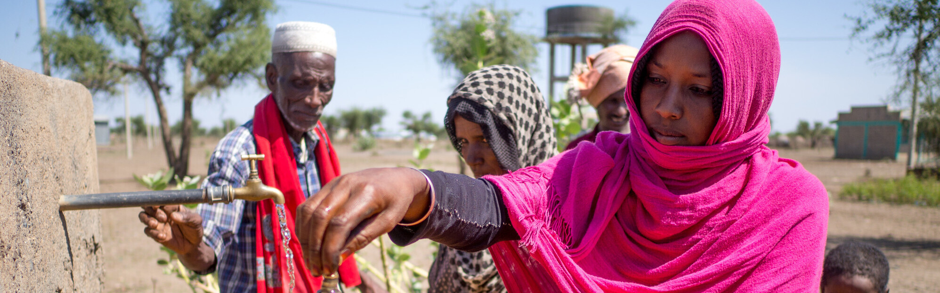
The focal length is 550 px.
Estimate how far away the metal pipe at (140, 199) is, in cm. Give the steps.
Endpoints: (58, 203), (204, 196)
Actual span ≈ 29.4 cm
Apparent span = √((204 - 58)² + (203 - 196)²) = 146 px
Depth = focal length · actual span / apparent span = 550 · 29.4 / 146 = 110.8 cm
